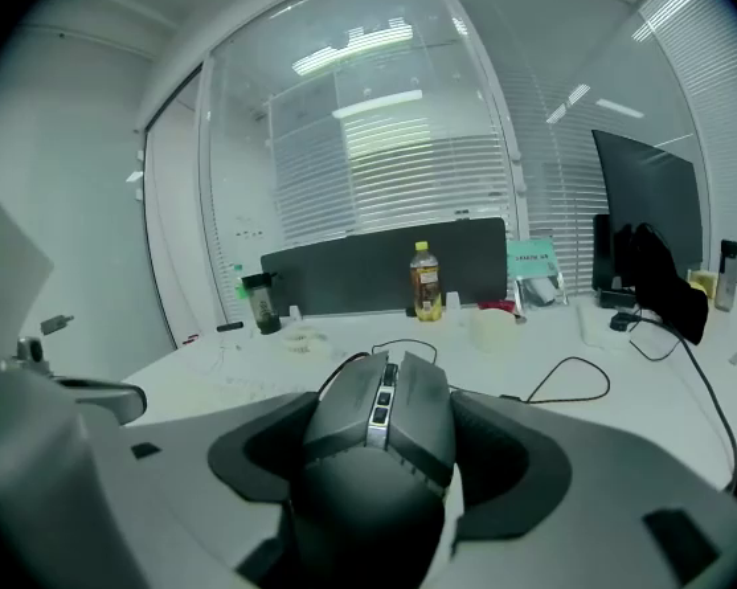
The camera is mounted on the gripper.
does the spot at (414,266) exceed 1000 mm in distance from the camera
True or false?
false
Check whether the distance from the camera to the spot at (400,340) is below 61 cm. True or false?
true
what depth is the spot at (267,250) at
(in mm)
759 mm
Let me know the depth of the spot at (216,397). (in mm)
264 mm
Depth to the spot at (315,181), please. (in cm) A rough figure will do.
64 cm
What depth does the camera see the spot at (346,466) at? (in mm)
73 mm
